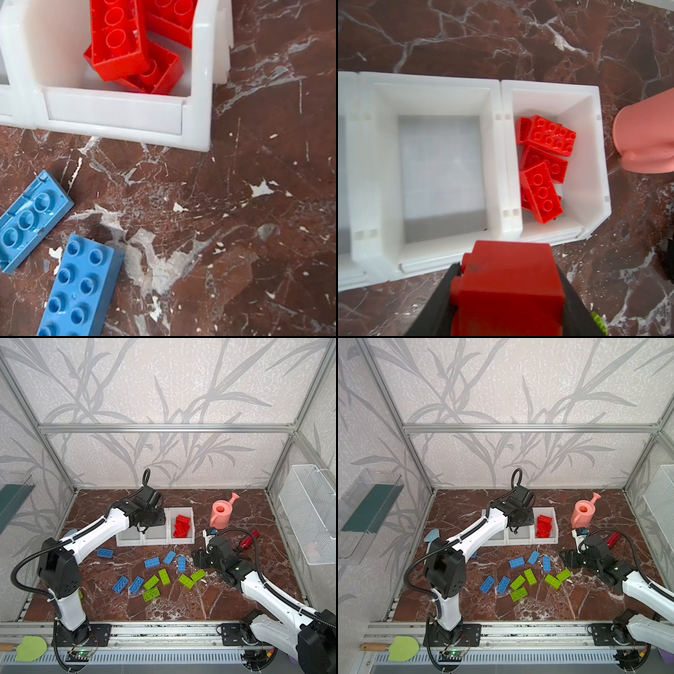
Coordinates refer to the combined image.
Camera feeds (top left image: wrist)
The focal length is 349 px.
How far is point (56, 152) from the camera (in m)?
0.27
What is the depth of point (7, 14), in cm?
20.9
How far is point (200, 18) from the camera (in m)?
0.16
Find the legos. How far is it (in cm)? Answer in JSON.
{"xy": [77, 299], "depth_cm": 20.5}
